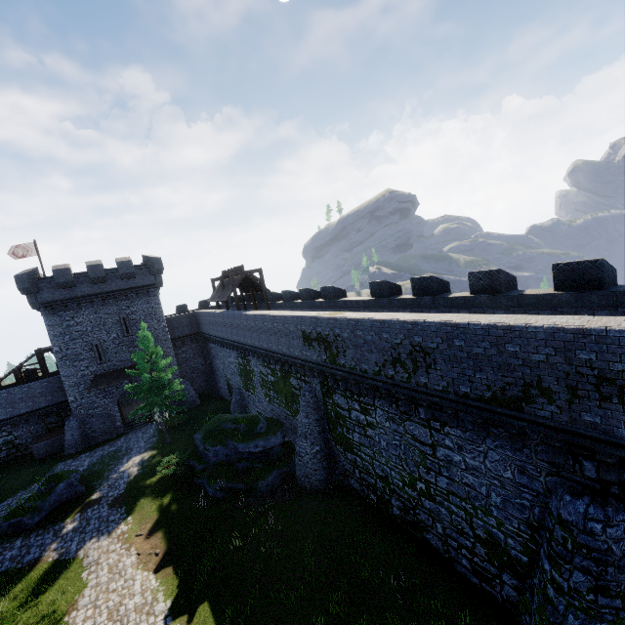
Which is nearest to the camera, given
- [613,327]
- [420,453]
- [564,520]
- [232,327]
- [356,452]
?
[613,327]

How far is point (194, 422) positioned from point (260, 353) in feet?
42.2

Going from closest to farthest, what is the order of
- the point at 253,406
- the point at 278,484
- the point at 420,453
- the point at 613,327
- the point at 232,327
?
the point at 613,327, the point at 420,453, the point at 278,484, the point at 232,327, the point at 253,406

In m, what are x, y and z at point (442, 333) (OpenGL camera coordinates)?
(4.11, -0.66, -9.85)

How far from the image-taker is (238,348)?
2830cm

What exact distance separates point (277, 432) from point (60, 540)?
13482 millimetres

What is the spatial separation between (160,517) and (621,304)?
23.8 m

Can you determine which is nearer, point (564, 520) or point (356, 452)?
point (564, 520)

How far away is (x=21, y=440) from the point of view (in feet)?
100

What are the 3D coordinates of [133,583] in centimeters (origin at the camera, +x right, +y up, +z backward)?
(-823, -1244, -1434)

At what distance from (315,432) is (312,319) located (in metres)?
7.06

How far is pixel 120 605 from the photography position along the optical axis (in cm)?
1329

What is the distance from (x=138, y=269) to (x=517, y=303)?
3307cm

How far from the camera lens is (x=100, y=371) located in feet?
102

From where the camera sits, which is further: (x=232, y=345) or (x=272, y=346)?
(x=232, y=345)

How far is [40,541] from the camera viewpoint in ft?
59.1

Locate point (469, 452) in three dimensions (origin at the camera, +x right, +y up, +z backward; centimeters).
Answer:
(534, -478, -1066)

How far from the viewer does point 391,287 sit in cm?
1733

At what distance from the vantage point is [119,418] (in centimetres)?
3178

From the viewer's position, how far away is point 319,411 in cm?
1852

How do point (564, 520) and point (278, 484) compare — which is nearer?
point (564, 520)

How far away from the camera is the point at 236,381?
1251 inches

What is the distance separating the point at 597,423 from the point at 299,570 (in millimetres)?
12870
